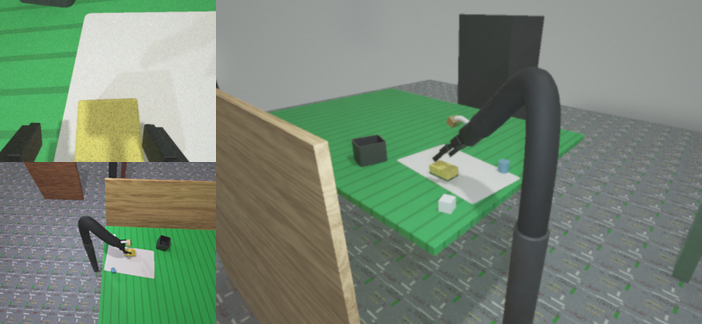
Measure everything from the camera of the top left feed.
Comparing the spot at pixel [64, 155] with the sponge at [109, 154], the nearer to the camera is the sponge at [109, 154].
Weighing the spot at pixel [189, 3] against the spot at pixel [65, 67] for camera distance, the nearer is the spot at pixel [65, 67].
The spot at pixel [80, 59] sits 24.2 centimeters from the camera.
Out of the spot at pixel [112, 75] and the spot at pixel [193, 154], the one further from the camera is the spot at pixel [112, 75].
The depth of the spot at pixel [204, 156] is 17.2 centimeters.
